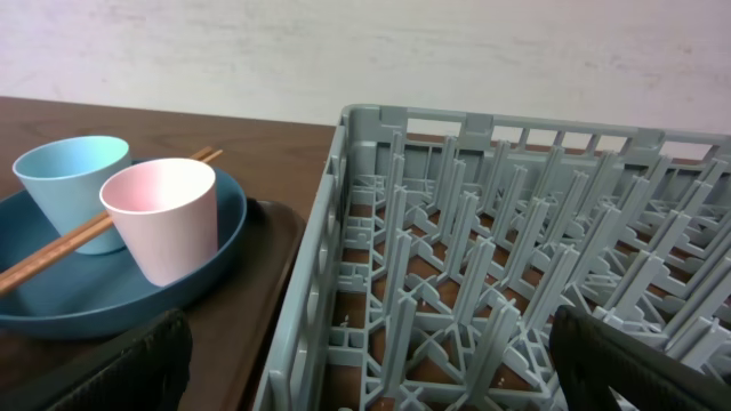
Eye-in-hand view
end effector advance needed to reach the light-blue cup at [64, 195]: 17.5 centimeters.
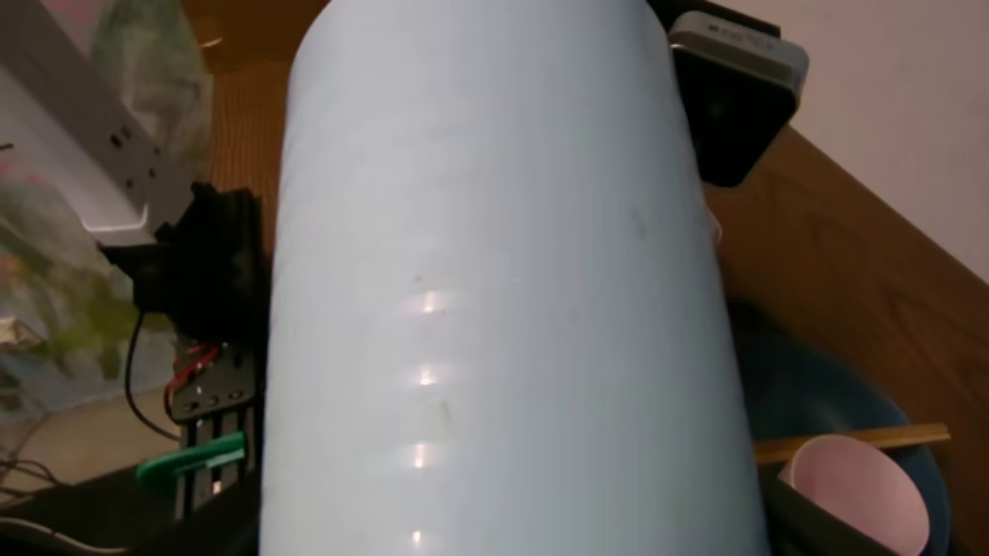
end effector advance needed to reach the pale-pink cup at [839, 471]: 17.6 centimeters.
